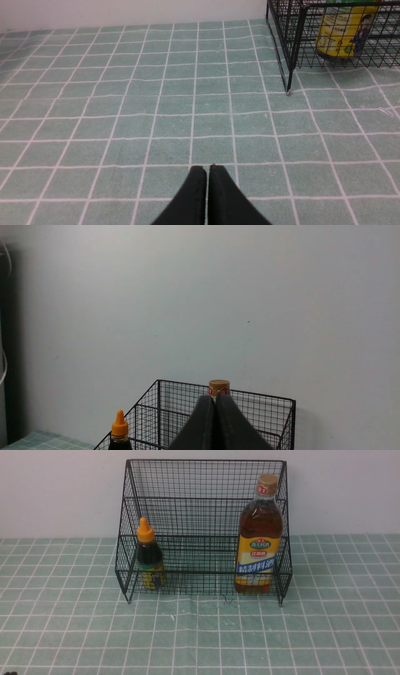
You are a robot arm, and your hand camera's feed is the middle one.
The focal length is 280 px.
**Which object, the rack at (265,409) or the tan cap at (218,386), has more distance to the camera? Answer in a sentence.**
Of the rack at (265,409) and the tan cap at (218,386), the more remote from the camera is the rack.

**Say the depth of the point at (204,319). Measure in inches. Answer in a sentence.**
The point at (204,319) lies at roughly 26.7 in from the camera.

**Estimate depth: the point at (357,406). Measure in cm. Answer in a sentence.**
The distance between the lens and the point at (357,406) is 55.1 cm.

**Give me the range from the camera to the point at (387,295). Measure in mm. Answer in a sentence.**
The estimated depth of the point at (387,295) from the camera is 506 mm.

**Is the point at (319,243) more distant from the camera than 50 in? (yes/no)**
No.

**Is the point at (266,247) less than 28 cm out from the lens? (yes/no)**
No.

